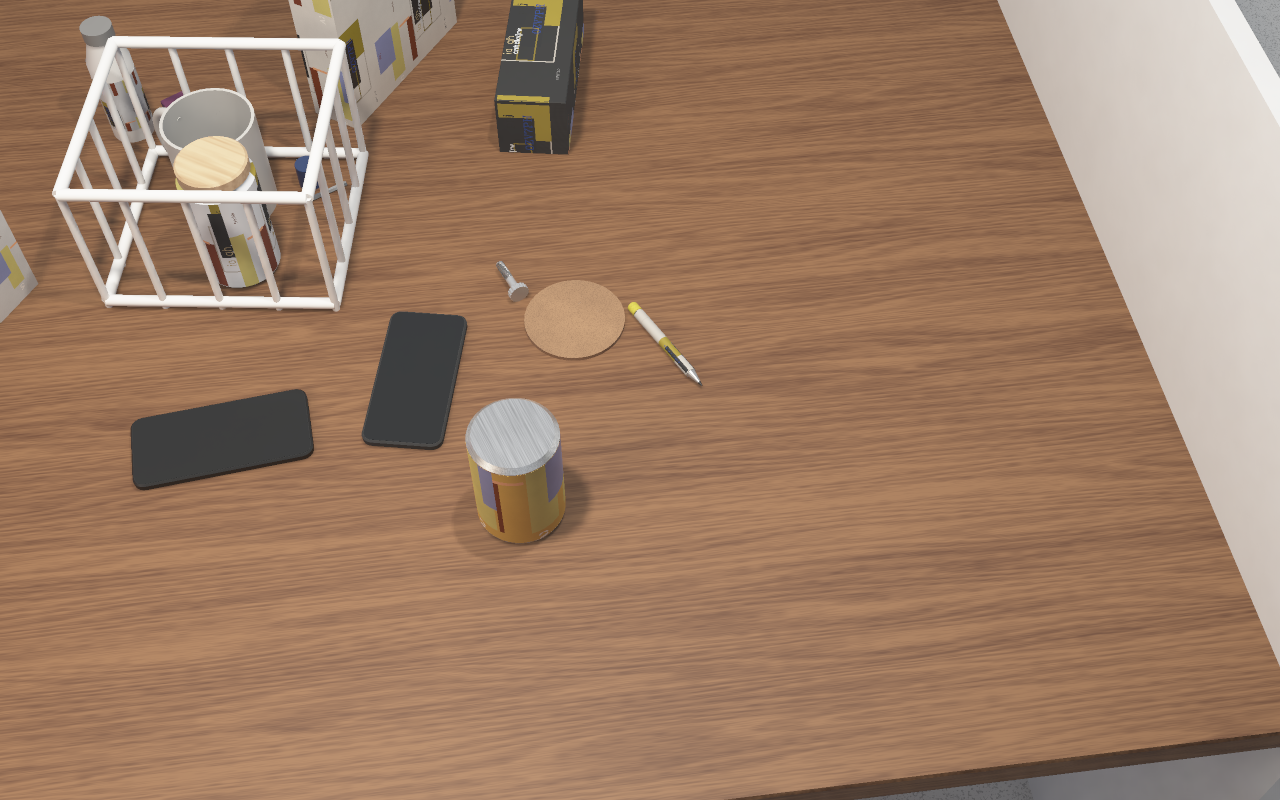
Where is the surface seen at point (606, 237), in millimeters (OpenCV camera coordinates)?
(-32, -157, 1391)

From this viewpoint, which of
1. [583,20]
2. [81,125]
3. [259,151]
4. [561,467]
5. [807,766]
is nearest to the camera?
[807,766]

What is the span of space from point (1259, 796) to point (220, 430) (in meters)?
0.924

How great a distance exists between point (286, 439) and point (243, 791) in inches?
12.26

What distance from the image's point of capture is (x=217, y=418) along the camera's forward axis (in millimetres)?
1254

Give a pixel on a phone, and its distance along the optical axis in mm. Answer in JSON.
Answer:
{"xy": [221, 439], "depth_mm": 1241}

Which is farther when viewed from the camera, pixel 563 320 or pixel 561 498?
pixel 563 320

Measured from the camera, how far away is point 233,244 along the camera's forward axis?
1.300m

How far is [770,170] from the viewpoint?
1445mm

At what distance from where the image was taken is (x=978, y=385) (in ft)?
4.216

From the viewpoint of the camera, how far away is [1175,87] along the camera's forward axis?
3.933 ft

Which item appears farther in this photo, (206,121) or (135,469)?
(206,121)

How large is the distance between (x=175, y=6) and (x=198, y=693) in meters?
0.842

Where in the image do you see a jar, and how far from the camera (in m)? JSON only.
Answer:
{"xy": [227, 220], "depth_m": 1.276}

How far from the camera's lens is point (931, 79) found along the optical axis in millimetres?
1525

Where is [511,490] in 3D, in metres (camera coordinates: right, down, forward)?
(-0.100, 0.070, 1.119)

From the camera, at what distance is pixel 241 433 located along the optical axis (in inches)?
49.01

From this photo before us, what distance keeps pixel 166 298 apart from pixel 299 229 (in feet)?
0.478

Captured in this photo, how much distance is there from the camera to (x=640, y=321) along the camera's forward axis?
4.333 ft
